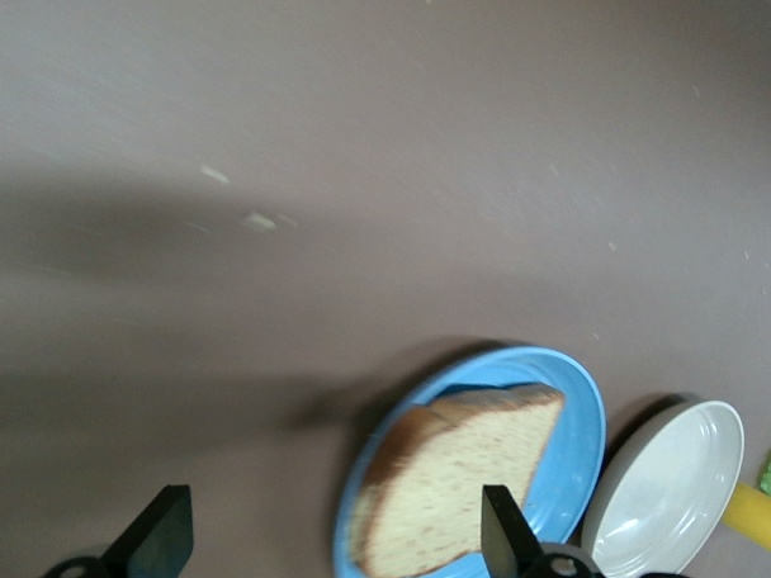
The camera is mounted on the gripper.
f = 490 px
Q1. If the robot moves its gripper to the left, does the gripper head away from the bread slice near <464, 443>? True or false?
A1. True

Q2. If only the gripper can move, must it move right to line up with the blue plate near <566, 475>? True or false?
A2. True

